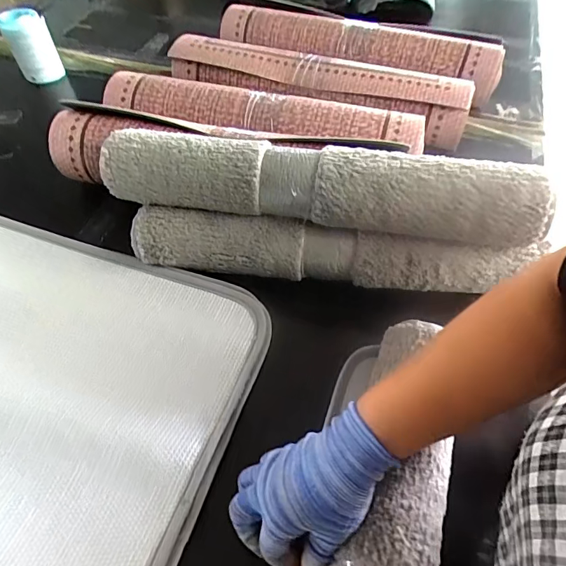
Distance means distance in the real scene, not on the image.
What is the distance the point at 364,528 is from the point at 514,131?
2.382 feet

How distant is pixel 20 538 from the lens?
1.241 ft

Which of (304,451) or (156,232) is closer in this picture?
(304,451)

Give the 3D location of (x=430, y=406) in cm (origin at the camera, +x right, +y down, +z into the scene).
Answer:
(11.3, 9.4, 33.5)

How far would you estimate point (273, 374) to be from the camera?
57.1 centimetres

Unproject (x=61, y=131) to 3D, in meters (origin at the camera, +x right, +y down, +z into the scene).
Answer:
(-0.317, -0.216, 0.626)

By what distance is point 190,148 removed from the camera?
51.2cm

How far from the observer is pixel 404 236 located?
509 mm

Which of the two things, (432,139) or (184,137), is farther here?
(432,139)

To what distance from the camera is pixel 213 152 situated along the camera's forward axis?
50.5 centimetres

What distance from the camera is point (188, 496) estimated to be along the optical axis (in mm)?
395

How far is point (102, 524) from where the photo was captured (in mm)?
385

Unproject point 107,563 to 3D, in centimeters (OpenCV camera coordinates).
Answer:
(-14.8, 23.6, 36.8)

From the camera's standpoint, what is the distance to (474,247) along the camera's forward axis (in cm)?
50.3

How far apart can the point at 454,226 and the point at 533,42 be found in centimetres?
71.2

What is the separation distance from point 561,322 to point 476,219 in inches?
7.10

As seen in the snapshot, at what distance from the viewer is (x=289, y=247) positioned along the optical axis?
52.7 cm

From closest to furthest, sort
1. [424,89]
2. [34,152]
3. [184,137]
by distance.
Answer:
[184,137]
[424,89]
[34,152]

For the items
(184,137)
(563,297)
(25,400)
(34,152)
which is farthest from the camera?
(34,152)

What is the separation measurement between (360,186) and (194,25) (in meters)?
1.03

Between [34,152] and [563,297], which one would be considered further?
[34,152]

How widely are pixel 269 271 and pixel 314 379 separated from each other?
0.16 m

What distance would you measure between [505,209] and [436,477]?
0.27 m
